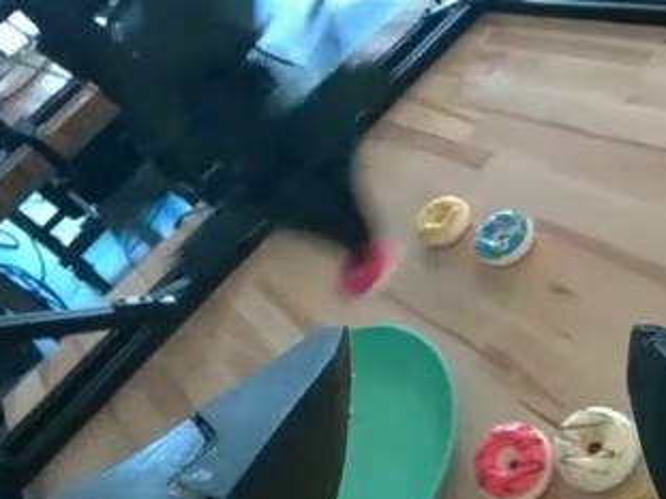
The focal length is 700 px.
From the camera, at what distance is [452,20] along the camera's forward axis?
2.639 feet

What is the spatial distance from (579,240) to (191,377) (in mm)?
388

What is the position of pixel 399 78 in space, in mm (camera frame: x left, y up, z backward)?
(-78, 196, -798)

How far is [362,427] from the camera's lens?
1.669 ft

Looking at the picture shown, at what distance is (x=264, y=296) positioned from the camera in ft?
2.306

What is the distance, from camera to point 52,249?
2.336m

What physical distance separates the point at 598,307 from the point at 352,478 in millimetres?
207

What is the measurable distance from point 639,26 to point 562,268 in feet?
0.926

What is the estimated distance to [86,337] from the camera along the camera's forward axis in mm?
843

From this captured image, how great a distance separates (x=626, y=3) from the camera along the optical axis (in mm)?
632

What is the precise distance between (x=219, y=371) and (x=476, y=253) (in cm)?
26.9

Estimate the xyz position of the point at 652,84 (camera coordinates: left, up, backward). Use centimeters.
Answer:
(-27.0, 14.0, -55.8)

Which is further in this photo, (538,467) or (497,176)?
(497,176)

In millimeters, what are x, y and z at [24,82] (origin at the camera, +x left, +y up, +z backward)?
(827, 456, -2039)

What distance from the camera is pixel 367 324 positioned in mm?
586

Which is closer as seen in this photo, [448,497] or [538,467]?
[538,467]

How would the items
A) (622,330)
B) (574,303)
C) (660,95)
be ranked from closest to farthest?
(622,330), (574,303), (660,95)

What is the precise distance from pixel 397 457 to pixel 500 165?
27.8 cm

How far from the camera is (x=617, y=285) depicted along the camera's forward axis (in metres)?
0.454

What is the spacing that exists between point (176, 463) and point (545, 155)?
1.848 ft

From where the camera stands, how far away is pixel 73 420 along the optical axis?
749mm

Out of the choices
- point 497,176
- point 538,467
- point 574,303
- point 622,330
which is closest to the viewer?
point 538,467

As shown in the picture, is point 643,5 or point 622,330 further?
point 643,5
